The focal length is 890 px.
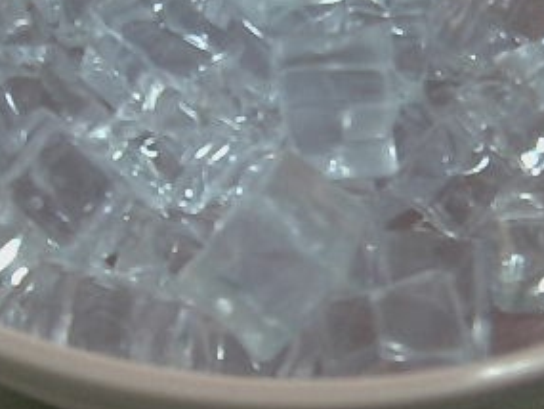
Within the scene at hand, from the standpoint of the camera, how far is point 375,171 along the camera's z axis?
172mm

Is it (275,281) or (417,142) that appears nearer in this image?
(275,281)

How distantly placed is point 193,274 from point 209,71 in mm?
51

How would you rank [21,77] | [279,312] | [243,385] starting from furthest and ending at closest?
[21,77] > [279,312] > [243,385]

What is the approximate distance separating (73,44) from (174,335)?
0.224 feet

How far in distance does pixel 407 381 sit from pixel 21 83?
100 millimetres

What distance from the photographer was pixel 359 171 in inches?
6.80

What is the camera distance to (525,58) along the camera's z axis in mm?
182

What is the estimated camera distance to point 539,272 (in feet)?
0.517

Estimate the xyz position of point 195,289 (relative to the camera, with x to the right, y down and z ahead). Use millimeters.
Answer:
(-12, 14, 143)

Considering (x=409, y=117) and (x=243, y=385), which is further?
(x=409, y=117)

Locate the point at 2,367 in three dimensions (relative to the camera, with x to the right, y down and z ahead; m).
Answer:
(-0.035, 0.021, 0.112)

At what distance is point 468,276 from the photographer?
15.8cm

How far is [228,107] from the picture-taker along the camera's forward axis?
172 millimetres

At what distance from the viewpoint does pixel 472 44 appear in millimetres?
191

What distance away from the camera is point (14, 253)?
0.140 metres

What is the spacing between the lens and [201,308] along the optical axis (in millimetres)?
142

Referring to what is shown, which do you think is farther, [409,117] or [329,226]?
[409,117]

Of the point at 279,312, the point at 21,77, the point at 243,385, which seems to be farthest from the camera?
the point at 21,77

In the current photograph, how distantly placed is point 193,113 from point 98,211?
2.8 centimetres

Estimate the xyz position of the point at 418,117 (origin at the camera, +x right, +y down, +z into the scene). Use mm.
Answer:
(29, -17, 179)

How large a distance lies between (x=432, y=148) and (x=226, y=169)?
42mm
